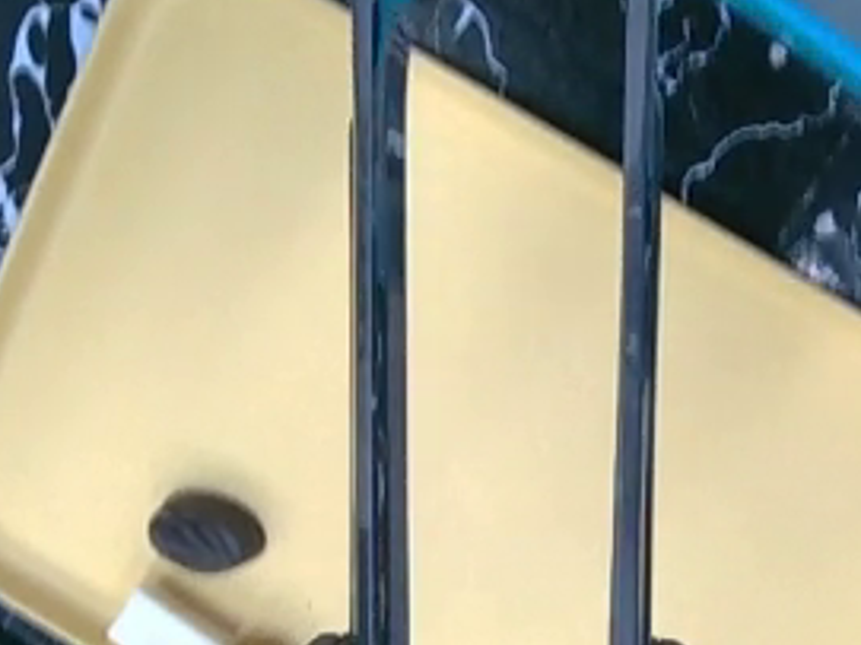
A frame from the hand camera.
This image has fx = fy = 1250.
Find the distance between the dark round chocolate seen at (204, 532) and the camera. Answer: About 39.1 centimeters.
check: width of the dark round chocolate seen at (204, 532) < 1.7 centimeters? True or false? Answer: False
